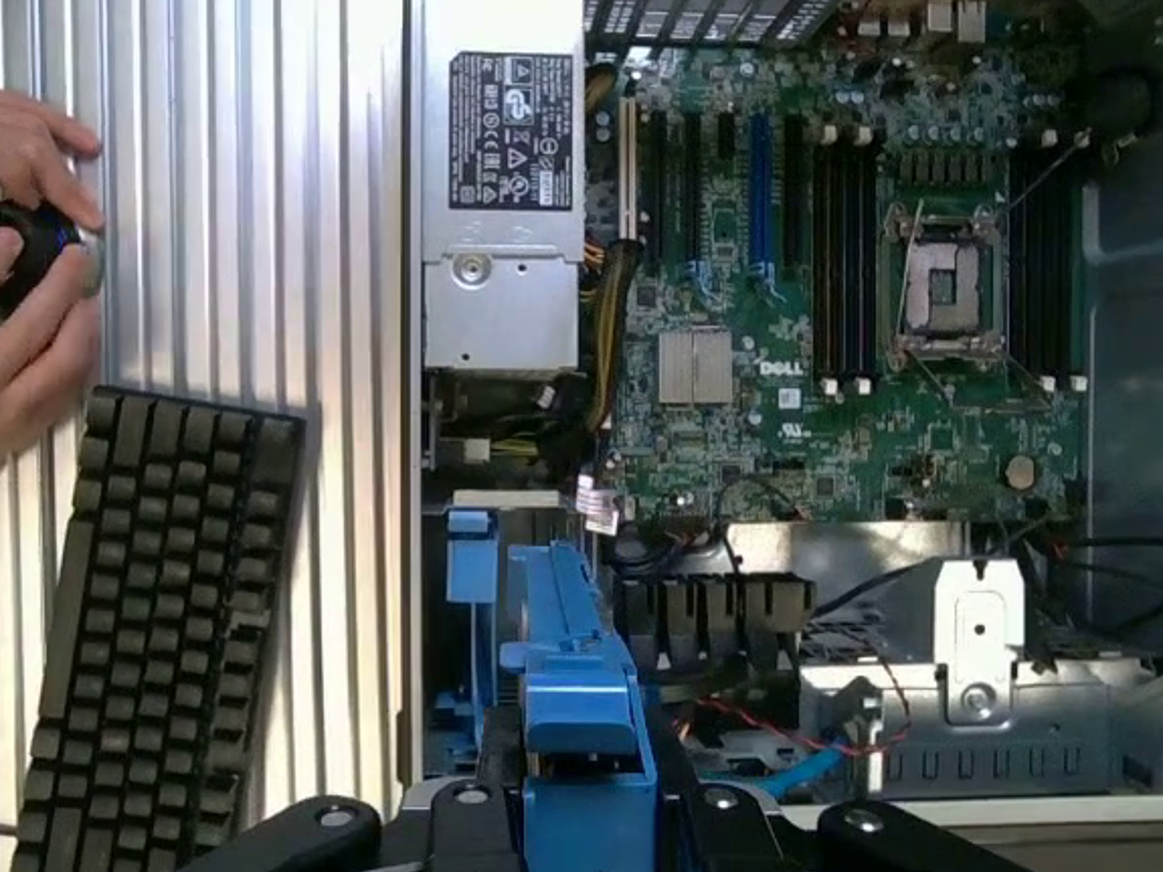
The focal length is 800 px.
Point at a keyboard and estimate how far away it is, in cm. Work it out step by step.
Position in the image: (162, 630)
Edges: (49, 641), (260, 677)
Span in the image = √((260 - 49)² + (677 - 641)²) = 214 px
True span ≈ 12.3 cm
Depth = focal length · true span / span in the image = 800 · 12.3 / 214 = 46.0 cm
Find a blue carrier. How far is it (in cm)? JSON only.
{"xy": [567, 709], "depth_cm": 11.3}
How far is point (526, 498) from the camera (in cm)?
33.8
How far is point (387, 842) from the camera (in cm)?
9.7
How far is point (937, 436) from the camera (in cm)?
48.8
